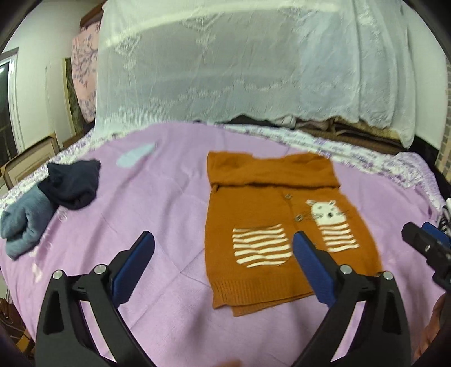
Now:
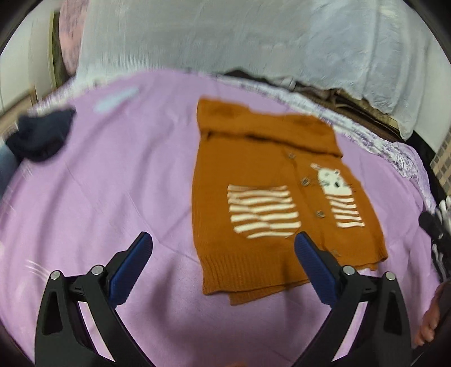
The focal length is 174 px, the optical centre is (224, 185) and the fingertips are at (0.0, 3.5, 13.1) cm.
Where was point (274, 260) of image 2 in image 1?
[269, 282]
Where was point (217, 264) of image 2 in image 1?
[222, 286]
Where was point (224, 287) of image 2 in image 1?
[227, 302]
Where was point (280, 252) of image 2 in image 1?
[273, 276]
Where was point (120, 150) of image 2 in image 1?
[145, 203]
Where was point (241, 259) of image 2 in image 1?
[241, 282]
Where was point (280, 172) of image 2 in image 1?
[277, 212]
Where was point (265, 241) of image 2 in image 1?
[262, 268]
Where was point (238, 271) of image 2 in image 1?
[239, 290]
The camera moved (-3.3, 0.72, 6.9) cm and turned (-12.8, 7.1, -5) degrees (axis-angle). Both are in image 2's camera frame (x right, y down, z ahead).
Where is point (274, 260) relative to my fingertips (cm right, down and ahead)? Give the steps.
Match in image 1: (269, 282)
Lens distortion: significant, but it mostly cancels in the depth
Without the rotation = (269, 282) rotated by (12.8, -7.1, 5) degrees = (238, 237)
Parallax in x = 238 - 274 = -36 px
Pixels from centre = 238 - 224 = 14 px
Depth = (focal length * move right - pixels from centre * move ahead) / parallax = (174 * (-3.3) - 14 * 6.9) / (-36) = (-574.2 - 96.6) / (-36) = -670.8 / (-36) = 18.6 cm
Right of the camera: about 6.0 cm
Down from the camera: about 8.8 cm
From the fingertips = (right, down, depth) - fingertips = (6.0, 8.8, 18.6) - (0.0, 3.5, 13.1) = (6.0, 5.3, 5.5) cm
If I closed now, would that point be between the fingertips? no
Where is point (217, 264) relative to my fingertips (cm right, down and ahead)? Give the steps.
Match in image 1: (222, 286)
Lens distortion: too large to triangulate
Depth by eye: about 17.0 cm
Right of the camera: about -0.8 cm
Down from the camera: about 8.3 cm
From the fingertips = (right, down, depth) - fingertips = (-0.8, 8.3, 17.0) - (0.0, 3.5, 13.1) = (-0.8, 4.8, 3.9) cm
If I closed now, would that point be between the fingertips? no
